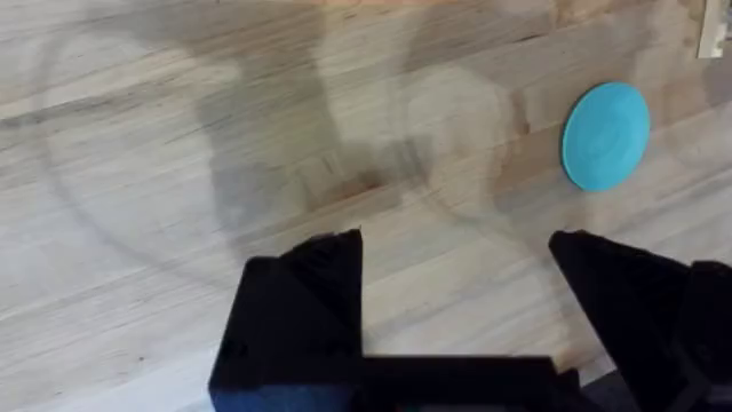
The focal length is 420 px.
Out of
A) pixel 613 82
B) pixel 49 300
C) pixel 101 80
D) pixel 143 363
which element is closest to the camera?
pixel 101 80

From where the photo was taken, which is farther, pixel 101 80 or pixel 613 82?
pixel 613 82

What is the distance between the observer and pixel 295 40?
334 mm

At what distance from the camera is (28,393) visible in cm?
34.1

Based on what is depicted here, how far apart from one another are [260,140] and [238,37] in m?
0.08

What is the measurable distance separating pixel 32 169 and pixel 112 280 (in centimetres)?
10.1

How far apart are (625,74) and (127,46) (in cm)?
47.1

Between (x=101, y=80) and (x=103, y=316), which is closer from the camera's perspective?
(x=101, y=80)

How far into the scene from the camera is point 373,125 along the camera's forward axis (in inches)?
14.65

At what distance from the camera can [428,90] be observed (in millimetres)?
379

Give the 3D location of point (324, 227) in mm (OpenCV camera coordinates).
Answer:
(-35, 16, 383)

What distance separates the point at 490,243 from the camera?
0.45 m

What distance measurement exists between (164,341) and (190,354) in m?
0.03

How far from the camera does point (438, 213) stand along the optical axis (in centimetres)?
41.7

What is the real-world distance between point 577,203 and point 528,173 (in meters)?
0.08

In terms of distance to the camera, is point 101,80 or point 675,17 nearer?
point 101,80

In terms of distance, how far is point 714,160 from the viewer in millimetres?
519

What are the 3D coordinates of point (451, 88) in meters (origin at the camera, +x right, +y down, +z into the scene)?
(0.082, -0.112, 0.386)

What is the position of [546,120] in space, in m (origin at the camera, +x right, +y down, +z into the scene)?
(0.188, -0.092, 0.427)

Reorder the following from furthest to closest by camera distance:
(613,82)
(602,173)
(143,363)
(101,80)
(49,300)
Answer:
(602,173) → (613,82) → (143,363) → (49,300) → (101,80)

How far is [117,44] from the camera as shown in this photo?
0.30 metres

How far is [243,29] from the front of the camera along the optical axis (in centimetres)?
32.0

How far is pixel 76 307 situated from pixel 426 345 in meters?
0.33
